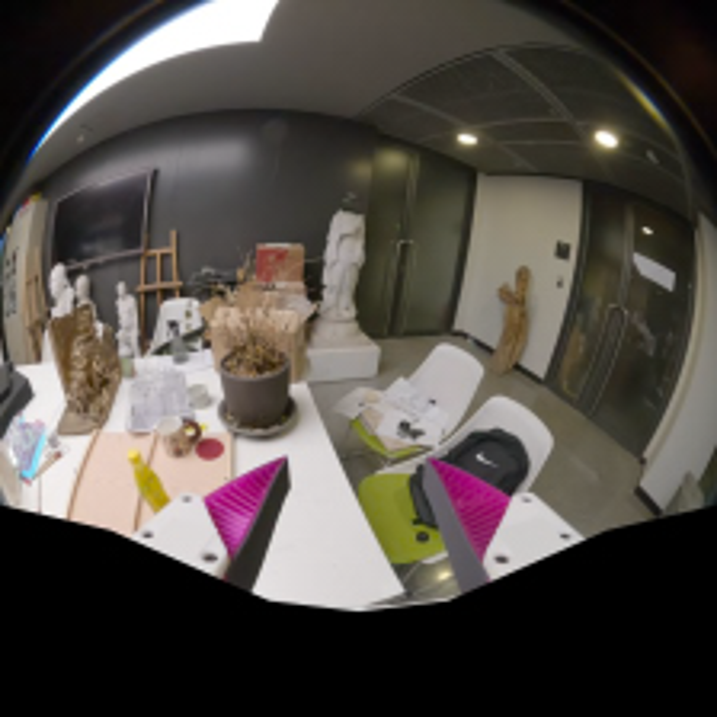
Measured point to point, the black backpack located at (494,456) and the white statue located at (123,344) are 62 inches apart.
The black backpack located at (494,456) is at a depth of 36 inches.
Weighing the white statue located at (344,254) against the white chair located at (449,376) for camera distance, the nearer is the white chair.
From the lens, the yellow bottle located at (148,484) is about 15 inches away.
